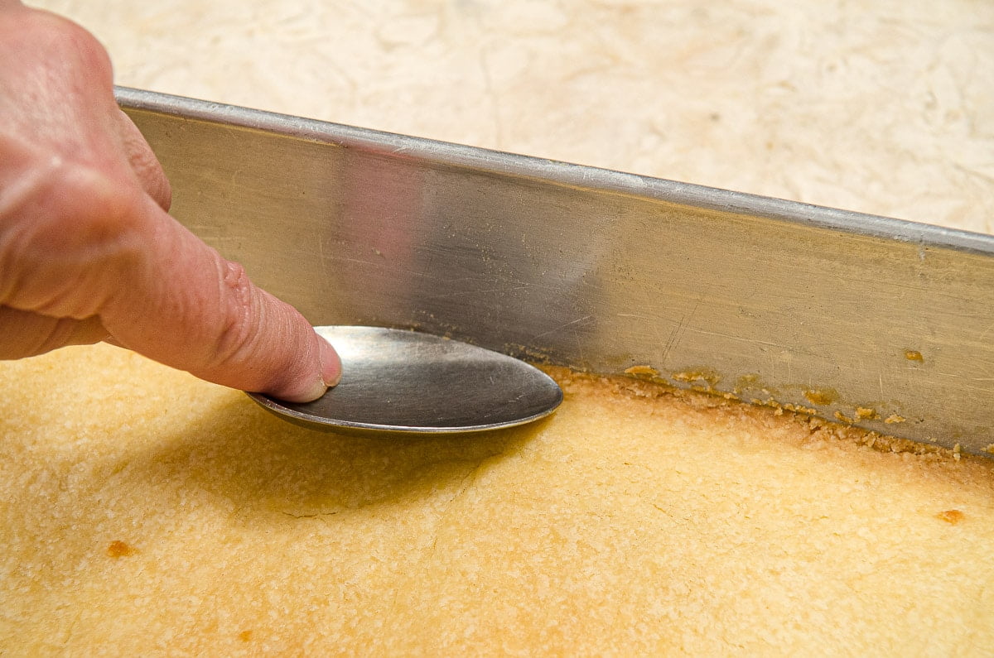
The depth of the metal spoon @ (422, 386) is 20.0 cm.
